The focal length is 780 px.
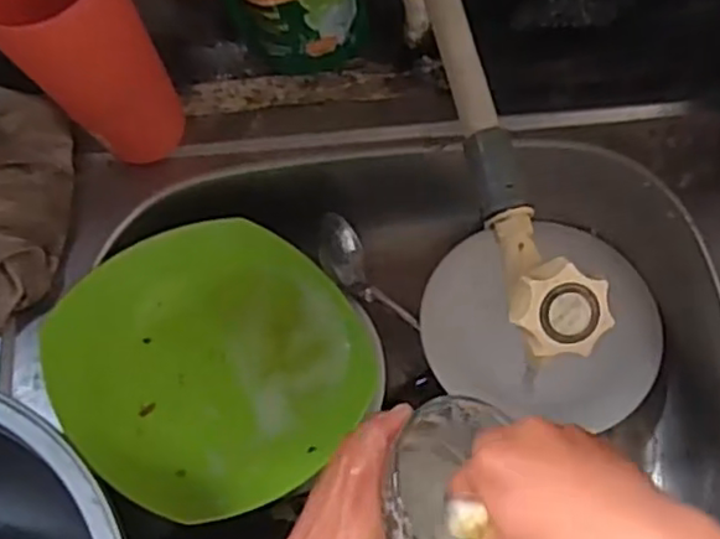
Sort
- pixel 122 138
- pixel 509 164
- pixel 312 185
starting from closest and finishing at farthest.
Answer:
pixel 509 164
pixel 122 138
pixel 312 185

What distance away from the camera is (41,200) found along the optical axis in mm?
608

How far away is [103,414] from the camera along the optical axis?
0.57m

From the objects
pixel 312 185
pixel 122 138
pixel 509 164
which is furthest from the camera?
pixel 312 185

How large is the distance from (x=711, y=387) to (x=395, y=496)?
30.7 cm

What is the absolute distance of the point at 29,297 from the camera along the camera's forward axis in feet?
1.91

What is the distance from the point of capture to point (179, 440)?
580 millimetres

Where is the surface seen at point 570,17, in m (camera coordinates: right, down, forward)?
(0.157, -0.185, 0.585)

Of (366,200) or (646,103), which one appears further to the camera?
(366,200)

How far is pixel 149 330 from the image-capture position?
603 mm

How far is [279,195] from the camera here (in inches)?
26.11

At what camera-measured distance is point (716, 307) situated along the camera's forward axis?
1.828 feet

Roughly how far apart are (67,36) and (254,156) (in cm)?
18.3

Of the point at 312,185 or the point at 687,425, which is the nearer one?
the point at 687,425

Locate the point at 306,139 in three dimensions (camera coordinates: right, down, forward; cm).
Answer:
(-4.0, -10.1, 63.3)

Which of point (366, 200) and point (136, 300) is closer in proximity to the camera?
point (136, 300)

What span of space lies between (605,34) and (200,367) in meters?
0.40

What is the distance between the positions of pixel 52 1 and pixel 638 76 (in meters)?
0.42

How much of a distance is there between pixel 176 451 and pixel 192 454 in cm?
1.2

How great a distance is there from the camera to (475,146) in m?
0.47

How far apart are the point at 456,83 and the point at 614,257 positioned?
0.26 metres

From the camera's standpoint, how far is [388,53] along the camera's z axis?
0.64 m

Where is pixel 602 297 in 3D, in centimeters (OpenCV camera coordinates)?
(12.1, 1.5, 37.9)
